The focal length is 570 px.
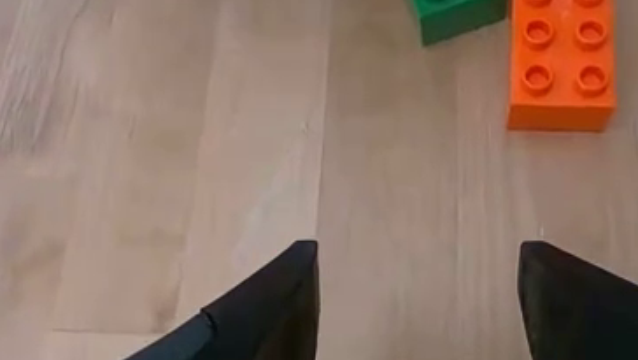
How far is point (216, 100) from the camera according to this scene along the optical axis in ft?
0.714

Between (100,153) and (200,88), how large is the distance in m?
0.045

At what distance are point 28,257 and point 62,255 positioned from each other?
1.3 cm

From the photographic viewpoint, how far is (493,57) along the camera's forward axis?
198 millimetres

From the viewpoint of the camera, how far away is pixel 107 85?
23.1 centimetres

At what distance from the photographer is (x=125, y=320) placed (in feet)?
0.650

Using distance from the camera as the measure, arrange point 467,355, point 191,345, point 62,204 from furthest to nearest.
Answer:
point 62,204 > point 467,355 > point 191,345

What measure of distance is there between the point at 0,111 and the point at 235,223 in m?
0.115

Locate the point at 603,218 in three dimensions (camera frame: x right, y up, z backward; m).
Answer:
(0.090, -0.012, -0.172)

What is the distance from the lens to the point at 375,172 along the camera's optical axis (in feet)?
0.637

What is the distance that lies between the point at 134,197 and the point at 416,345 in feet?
0.373

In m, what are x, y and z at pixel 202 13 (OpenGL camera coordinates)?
(-0.046, 0.067, -0.232)

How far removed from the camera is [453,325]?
173 millimetres

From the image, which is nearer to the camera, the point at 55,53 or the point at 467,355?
the point at 467,355

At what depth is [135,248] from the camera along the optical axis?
20.6 cm

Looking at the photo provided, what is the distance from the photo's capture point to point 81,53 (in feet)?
0.786

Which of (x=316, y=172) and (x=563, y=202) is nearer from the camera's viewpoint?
(x=563, y=202)

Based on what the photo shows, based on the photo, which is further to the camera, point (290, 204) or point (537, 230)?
point (290, 204)

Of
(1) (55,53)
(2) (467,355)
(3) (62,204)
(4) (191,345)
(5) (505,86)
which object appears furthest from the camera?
(1) (55,53)

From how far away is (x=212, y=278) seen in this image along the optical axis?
0.196 meters

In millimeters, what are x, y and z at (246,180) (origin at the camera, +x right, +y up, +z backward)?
(-25, 0, -204)

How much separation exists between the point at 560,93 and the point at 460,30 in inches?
1.90
